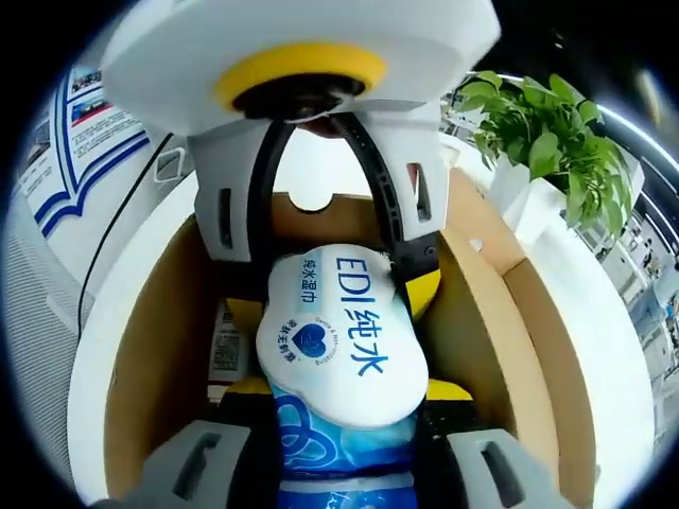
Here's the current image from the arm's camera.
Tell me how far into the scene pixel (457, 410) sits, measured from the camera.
about 67 millimeters
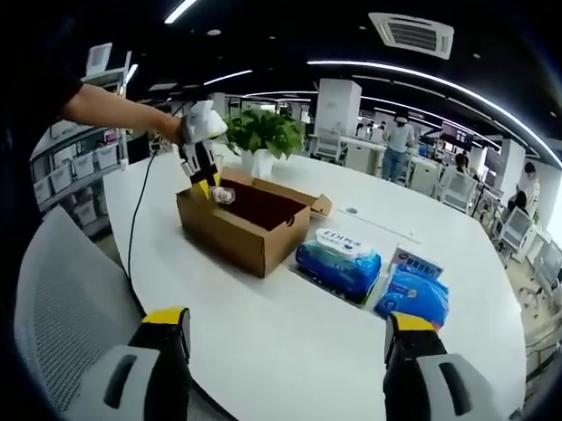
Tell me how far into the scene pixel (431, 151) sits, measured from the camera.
about 4035 millimeters
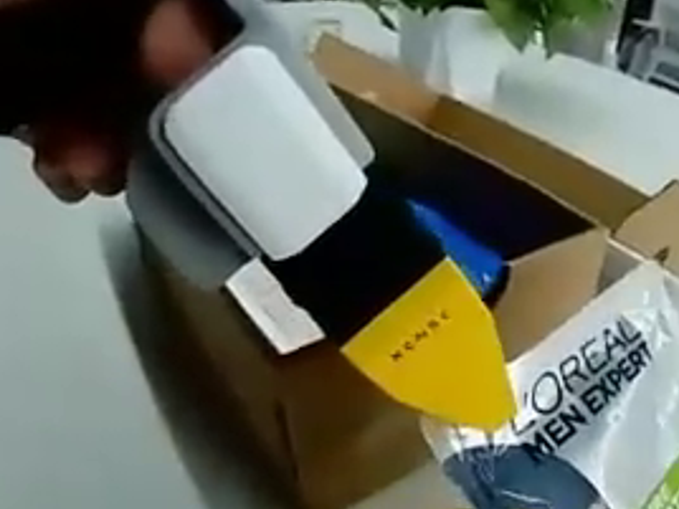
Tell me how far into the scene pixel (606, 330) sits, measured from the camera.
about 144 millimeters
